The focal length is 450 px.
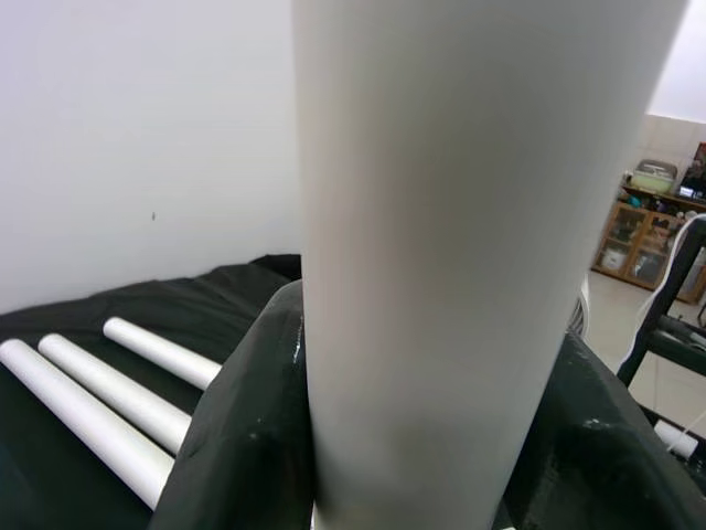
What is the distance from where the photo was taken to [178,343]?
608 millimetres

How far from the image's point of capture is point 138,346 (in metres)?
0.561

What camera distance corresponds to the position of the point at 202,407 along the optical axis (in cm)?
6.2

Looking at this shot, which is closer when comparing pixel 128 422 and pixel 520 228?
pixel 520 228

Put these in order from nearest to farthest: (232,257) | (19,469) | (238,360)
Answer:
(238,360) → (19,469) → (232,257)

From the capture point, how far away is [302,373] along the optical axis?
0.203ft

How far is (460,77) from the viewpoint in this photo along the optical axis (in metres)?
0.046

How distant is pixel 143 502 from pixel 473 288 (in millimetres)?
438

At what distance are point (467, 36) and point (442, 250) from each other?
2.3 centimetres

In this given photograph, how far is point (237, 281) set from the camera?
78.4cm

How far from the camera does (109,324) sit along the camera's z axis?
58.9 cm

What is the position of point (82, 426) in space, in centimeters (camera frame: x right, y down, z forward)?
(-26.5, 15.7, 42.3)

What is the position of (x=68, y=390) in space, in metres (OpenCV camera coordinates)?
(-0.304, 0.133, 0.463)

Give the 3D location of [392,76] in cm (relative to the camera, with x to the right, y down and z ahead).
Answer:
(0.3, -1.9, 4.6)

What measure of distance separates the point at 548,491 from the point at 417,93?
2.06 inches

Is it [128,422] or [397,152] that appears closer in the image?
[397,152]

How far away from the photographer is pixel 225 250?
80.5cm

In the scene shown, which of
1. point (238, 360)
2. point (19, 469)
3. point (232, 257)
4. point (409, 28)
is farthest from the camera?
point (232, 257)

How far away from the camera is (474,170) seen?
0.163 ft

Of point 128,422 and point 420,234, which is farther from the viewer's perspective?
point 128,422
